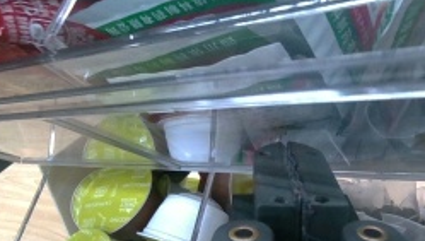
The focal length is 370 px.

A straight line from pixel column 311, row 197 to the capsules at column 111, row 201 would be 16.2 cm long.
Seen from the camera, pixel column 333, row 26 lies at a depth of 9.8 cm.
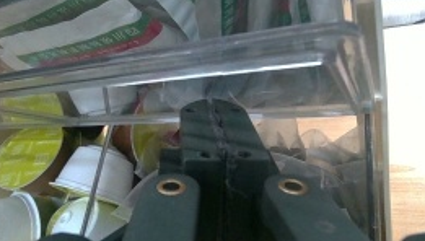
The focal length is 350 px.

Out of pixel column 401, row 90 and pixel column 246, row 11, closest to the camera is pixel column 246, row 11.
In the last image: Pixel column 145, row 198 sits 6.9 cm from the camera.
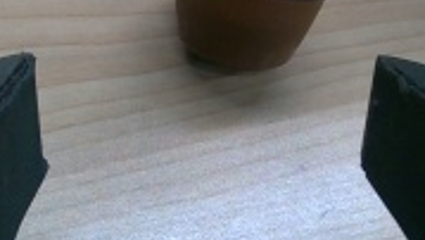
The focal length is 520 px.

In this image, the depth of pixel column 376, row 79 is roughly 10.3 cm.
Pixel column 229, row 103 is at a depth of 16.4 cm.
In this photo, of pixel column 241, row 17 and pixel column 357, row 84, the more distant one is pixel column 357, row 84.
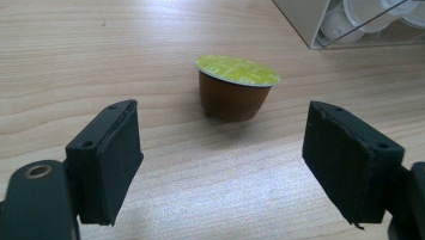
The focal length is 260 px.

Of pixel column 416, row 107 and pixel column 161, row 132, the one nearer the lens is pixel column 161, row 132.
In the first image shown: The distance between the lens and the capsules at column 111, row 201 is 21.7 cm.
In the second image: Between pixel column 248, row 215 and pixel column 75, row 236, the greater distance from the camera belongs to pixel column 248, row 215.
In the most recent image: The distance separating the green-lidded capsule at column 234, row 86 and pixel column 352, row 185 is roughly 8.0 cm.
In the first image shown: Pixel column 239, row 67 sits 8.7 cm from the camera.
